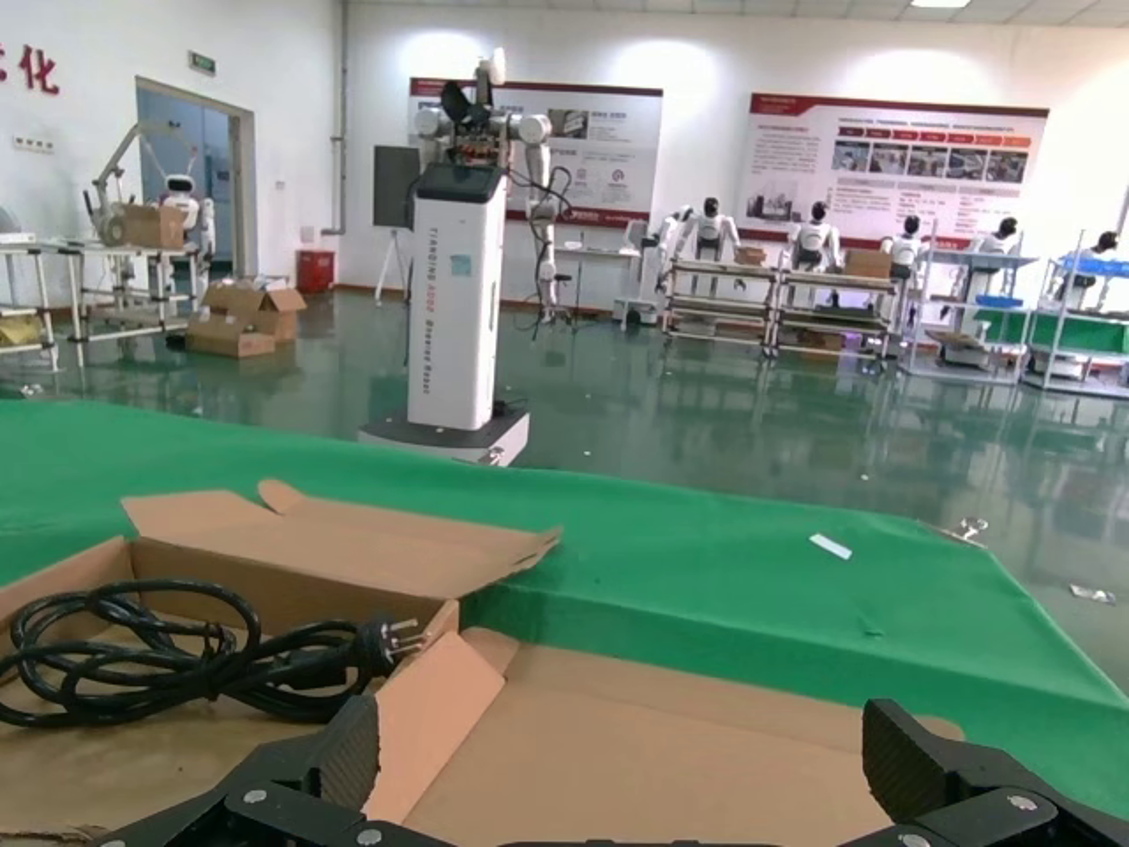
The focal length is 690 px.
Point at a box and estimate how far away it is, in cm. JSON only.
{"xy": [865, 263], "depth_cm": 562.1}
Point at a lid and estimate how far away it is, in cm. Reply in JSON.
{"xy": [366, 546], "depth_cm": 57.6}
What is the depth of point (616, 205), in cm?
640.9
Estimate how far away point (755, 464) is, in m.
3.334
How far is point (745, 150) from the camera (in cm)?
615.9
